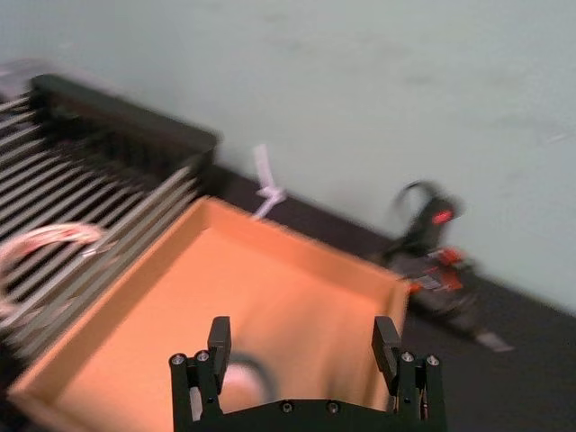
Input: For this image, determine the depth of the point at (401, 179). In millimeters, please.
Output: The point at (401, 179) is at a depth of 365 mm.
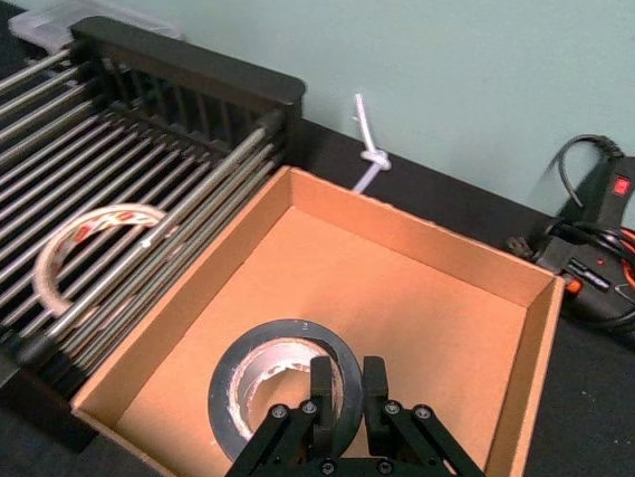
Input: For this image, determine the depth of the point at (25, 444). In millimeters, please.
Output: The point at (25, 444) is at a depth of 240 mm.
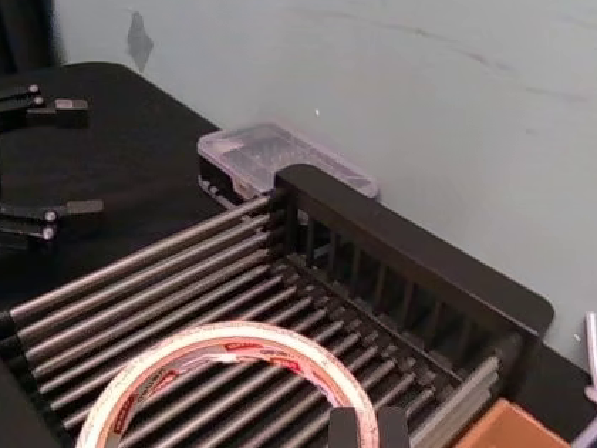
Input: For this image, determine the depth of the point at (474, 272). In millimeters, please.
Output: The point at (474, 272) is at a depth of 326 mm.
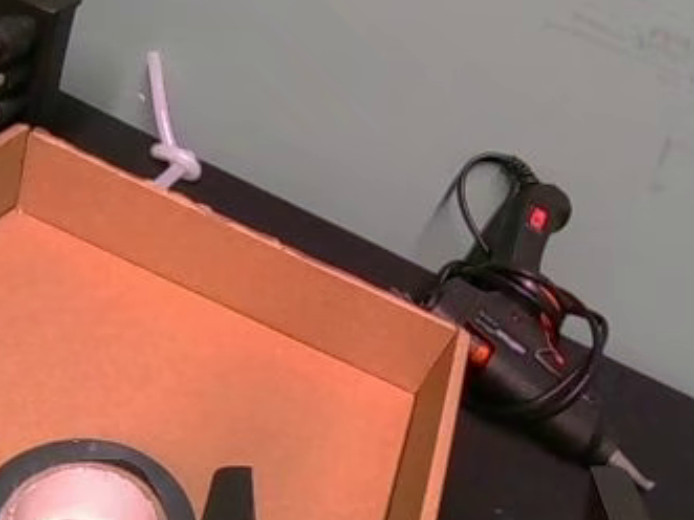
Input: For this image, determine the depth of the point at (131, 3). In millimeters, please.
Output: The point at (131, 3) is at a depth of 424 mm.
